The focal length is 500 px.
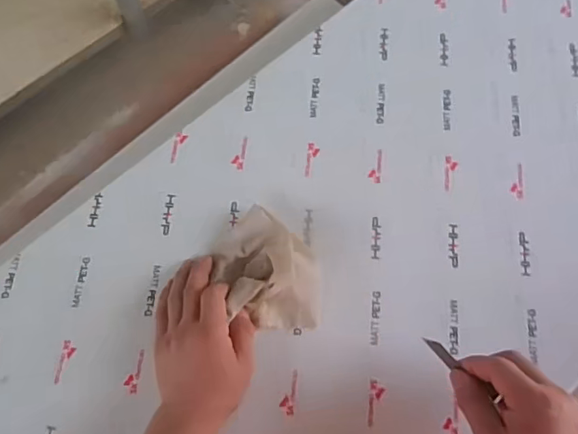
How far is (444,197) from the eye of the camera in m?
0.590

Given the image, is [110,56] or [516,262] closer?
[516,262]

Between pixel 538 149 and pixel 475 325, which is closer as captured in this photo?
pixel 475 325

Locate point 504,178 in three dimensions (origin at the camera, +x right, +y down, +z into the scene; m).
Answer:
(0.252, -0.045, 0.601)

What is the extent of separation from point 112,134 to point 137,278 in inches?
11.29

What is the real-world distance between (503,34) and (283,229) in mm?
404

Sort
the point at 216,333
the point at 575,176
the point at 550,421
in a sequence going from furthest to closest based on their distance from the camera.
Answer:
the point at 575,176 > the point at 216,333 > the point at 550,421

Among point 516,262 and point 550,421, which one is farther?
point 516,262

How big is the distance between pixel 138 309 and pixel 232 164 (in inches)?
7.83

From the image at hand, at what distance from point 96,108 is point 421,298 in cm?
138.3

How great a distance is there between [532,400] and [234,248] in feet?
1.023

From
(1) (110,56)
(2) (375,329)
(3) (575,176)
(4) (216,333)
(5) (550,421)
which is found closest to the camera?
(5) (550,421)

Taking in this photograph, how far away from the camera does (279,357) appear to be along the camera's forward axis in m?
0.524

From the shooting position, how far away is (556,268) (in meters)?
0.562

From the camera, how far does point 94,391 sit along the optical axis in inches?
20.29

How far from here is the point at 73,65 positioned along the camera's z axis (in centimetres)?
154.9

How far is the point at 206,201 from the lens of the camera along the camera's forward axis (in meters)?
0.585

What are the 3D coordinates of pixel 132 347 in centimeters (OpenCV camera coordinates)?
(-16.6, 13.8, 52.8)

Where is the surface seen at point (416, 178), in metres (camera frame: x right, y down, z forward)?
(0.149, -0.045, 0.596)

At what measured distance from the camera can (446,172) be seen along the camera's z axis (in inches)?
23.65

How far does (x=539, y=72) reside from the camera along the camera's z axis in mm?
655

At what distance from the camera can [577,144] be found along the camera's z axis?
2.033 ft

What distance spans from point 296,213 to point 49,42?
1.514 meters
